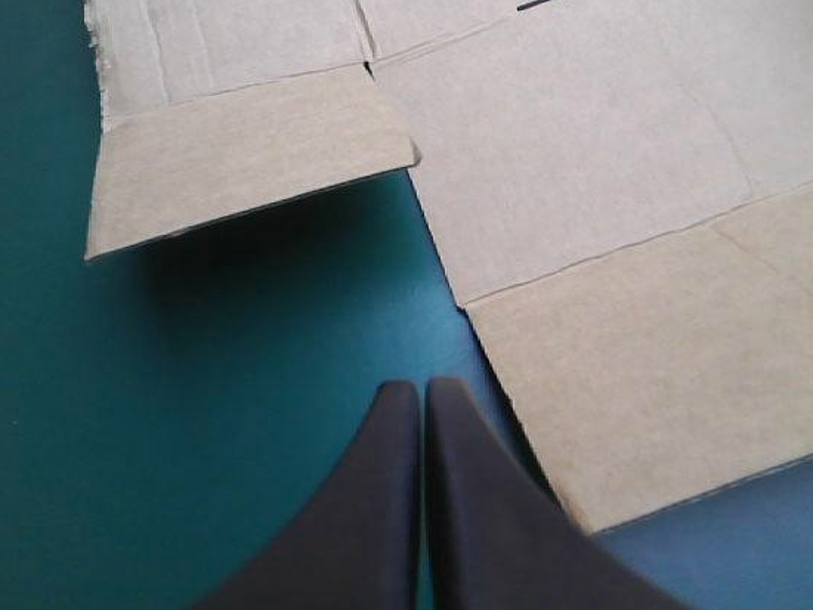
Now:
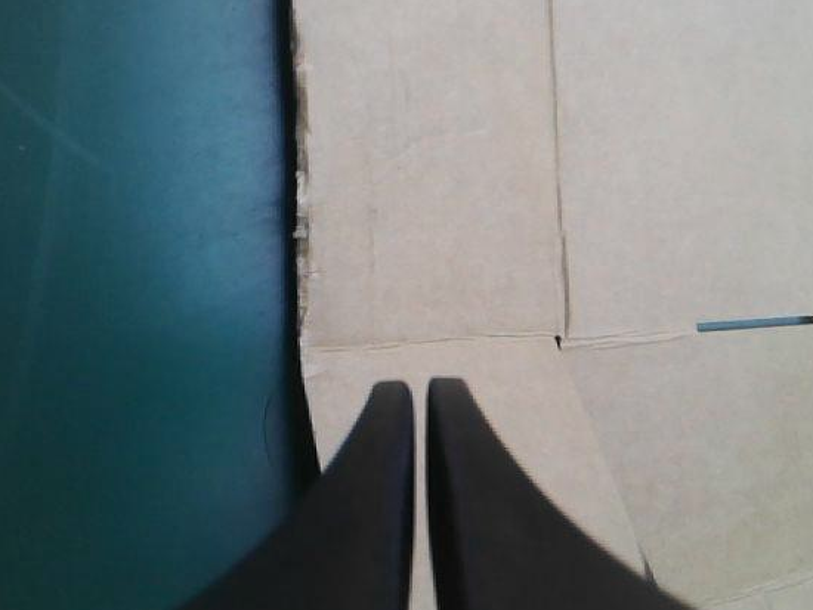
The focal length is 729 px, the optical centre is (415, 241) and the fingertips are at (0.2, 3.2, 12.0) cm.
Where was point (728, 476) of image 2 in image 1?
[603, 121]
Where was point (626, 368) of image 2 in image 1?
[447, 64]
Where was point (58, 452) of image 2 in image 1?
out of view
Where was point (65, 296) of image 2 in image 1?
out of view
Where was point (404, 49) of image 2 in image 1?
out of view
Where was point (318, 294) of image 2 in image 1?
[113, 78]
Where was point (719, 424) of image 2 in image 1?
[574, 79]
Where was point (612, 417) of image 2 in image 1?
[444, 107]
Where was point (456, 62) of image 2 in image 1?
out of view
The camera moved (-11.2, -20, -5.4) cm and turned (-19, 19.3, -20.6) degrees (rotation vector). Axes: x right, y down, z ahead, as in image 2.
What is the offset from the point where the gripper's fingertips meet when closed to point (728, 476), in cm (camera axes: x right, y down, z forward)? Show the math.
Same point in image 1: (603, 121)
Lens distortion: small
With the camera's turn undone = (603, 121) rotated by (19, -19.3, 20.6) degrees = (440, -100)
Disparity in y = -100 − 476 = -576 px
Pixels from centre = -100 − 241 = -341 px
Depth = (focal length × move down − pixels from centre × move ahead) ÷ disparity = (729 × (-20) − (-341) × (-5.4)) ÷ (-576) = (-14580 − 1841.4) ÷ (-576) = -16421.4 ÷ (-576) = 28.5 cm
Right of the camera ≈ 12.1 cm
Down from the camera ≈ 9.1 cm
From the fingertips = (right, down, depth) − fingertips = (12.1, 9.1, 28.5) − (0.2, 3.2, 12.0) = (11.9, 5.9, 16.5) cm
If I closed now, would that point be between the fingertips? no
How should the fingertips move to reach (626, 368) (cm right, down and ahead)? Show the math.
Same point in image 1: (447, 64)
Lens distortion: small
With the camera's turn undone = (447, 64) rotated by (19, -19.3, 20.6) degrees = (307, -253)
Disparity in y = -253 − 368 = -621 px
Pixels from centre = -253 − 241 = -494 px
Depth = (focal length × move down − pixels from centre × move ahead) ÷ disparity = (729 × (-20) − (-494) × (-5.4)) ÷ (-621) = (-14580 − 2667.6) ÷ (-621) = -17247.6 ÷ (-621) = 27.8 cm
Right of the camera = (x − centre x) × depth ÷ focal length = (626 − 415) × 27.8 ÷ 729 = 8.0 cm
Down from the camera = (y − centre y) × depth ÷ focal length = (368 − 241) × 27.8 ÷ 729 = 4.8 cm
From the fingertips = (right, down, depth) − fingertips = (8.0, 4.8, 27.8) − (0.2, 3.2, 12.0) = (7.8, 1.6, 15.8) cm
If I closed now, would that point be between the fingertips? no
